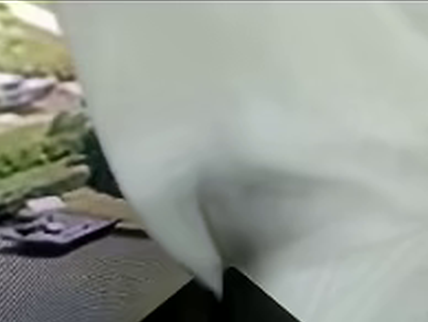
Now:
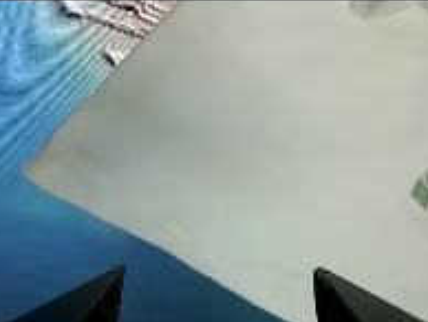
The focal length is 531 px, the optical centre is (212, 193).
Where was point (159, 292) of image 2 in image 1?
out of view
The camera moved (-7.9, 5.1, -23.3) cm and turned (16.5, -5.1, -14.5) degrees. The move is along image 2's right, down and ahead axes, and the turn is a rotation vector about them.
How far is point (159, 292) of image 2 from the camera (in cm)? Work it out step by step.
In image 1: out of view, so can't triangulate
Depth ≈ 36.5 cm
